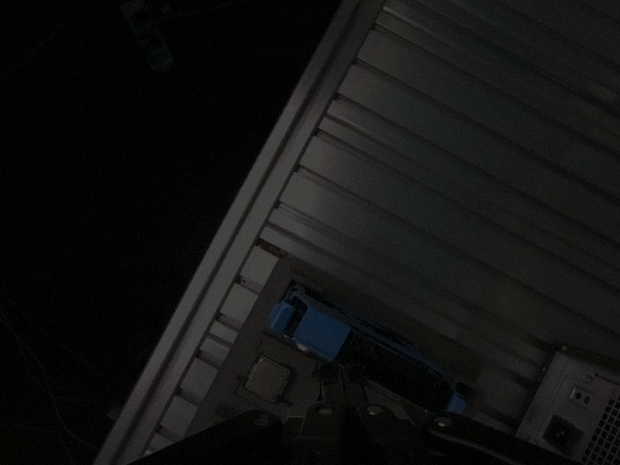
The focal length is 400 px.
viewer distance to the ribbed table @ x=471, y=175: 15 in.
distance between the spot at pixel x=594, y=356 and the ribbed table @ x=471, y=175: 7 in.
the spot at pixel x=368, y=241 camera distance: 15 in.
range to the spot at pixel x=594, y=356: 12 in.
